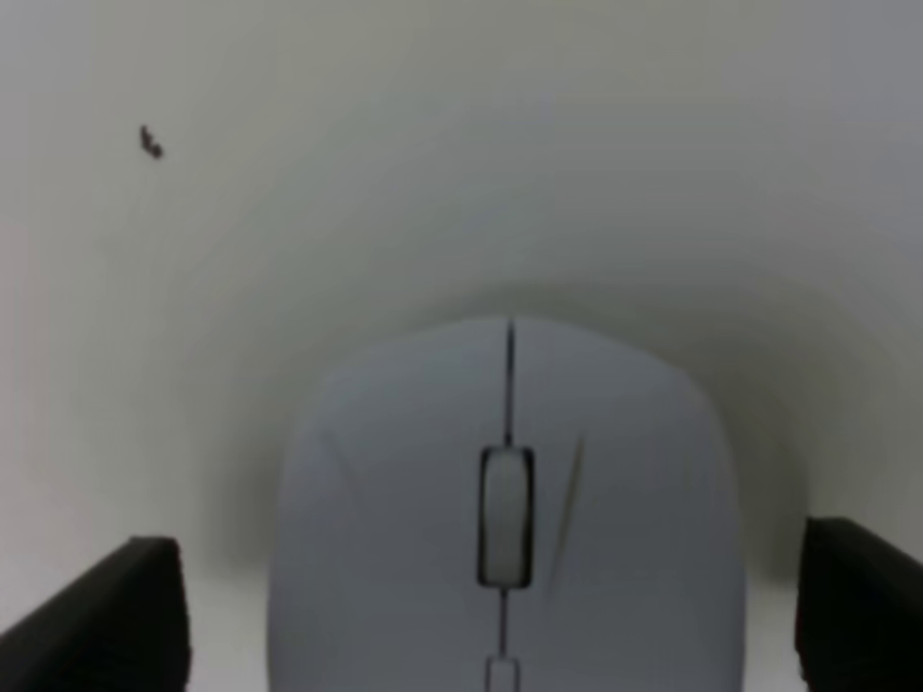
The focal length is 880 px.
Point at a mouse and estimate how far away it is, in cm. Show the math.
Pixel: (508, 518)
Edges: (277, 503), (736, 503)
Span in the image = 736 - 277 = 459 px
True span ≈ 5.6 cm
Distance = focal length × true span / span in the image = 880 × 5.6 / 459 = 10.7 cm
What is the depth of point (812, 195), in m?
0.11
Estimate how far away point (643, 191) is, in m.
0.11
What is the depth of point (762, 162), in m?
0.11
